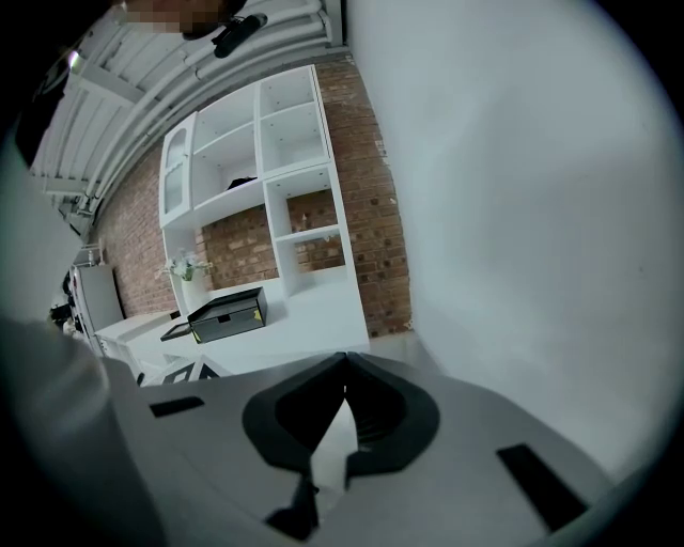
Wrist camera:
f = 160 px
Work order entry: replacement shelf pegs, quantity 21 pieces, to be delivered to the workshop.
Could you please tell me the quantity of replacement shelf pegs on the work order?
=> 21 pieces
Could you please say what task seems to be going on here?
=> No clear task can be made out, though the gripper is facing a shelving unit.
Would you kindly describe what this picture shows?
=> A wide-angle, tilted view from a gripper shows its black jaws in front of a white shelving unit with a dark box and some flowers, set against a brick wall beside a plain pale wall.
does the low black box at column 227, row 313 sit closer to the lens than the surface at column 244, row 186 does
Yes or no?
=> Yes
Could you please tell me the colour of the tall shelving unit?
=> The tall shelving unit is white.
